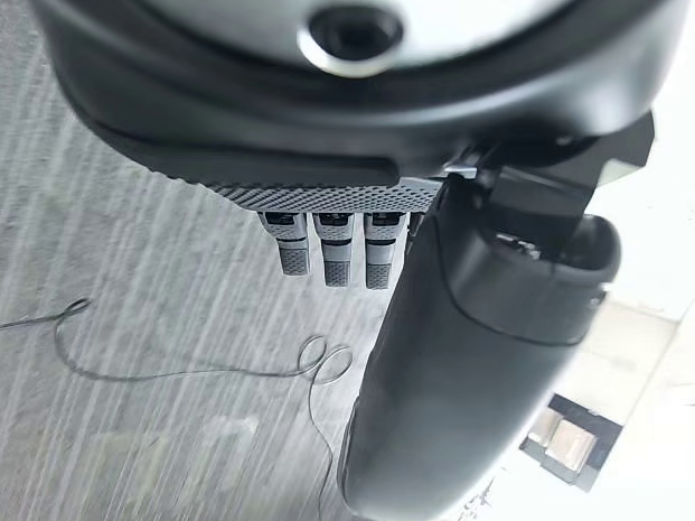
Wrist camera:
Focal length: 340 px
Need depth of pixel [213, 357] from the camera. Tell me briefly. It's about 73.3 cm away.
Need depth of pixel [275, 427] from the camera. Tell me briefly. It's about 91.5 cm away.
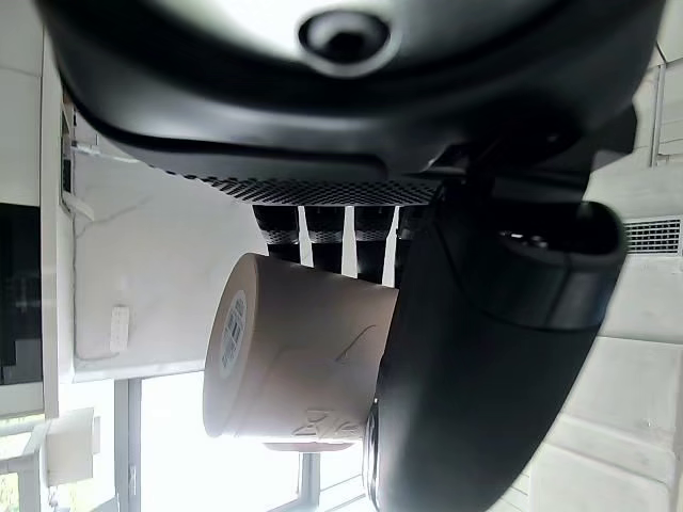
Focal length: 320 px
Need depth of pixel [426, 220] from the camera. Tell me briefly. It's about 7.3 cm away.
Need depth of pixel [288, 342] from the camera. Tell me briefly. It's about 9.9 cm away.
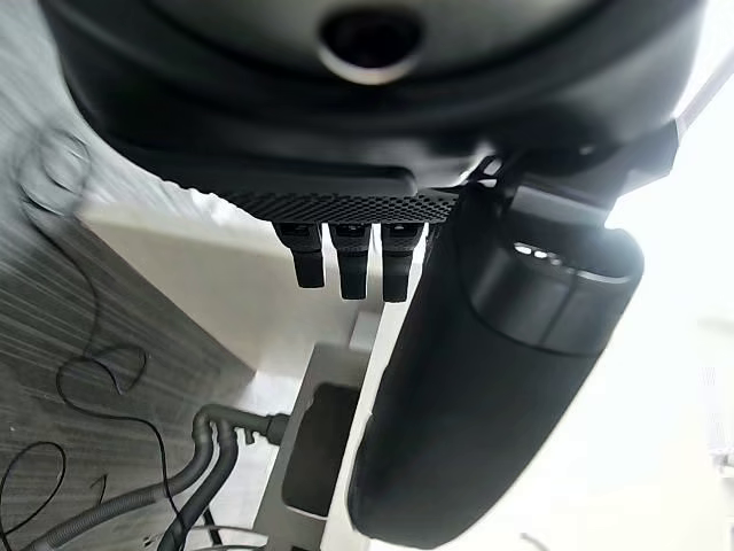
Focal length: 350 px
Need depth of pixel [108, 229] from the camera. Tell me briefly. It's about 66.8 cm away.
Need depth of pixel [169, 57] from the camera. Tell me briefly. It's about 4.9 cm away.
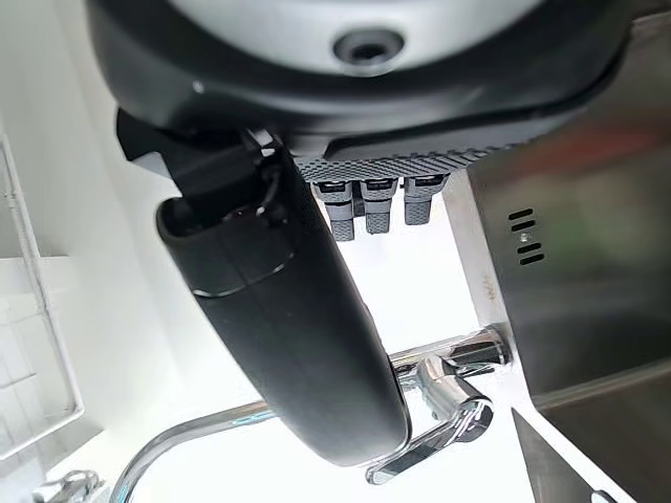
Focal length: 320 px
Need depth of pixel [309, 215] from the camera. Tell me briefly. It's about 6.3 cm away.
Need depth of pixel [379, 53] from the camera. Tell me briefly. It's about 4.4 cm away.
